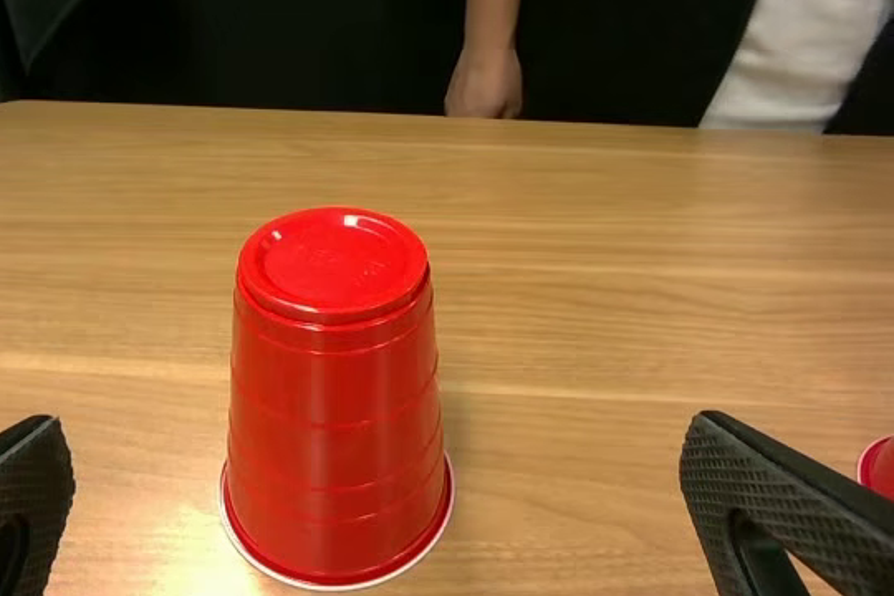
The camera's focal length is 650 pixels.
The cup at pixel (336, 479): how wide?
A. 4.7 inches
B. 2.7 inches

B. 2.7 inches

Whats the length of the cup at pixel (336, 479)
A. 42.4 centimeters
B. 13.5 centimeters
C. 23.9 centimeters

B. 13.5 centimeters

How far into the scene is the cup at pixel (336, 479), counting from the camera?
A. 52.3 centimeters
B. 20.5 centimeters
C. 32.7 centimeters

B. 20.5 centimeters

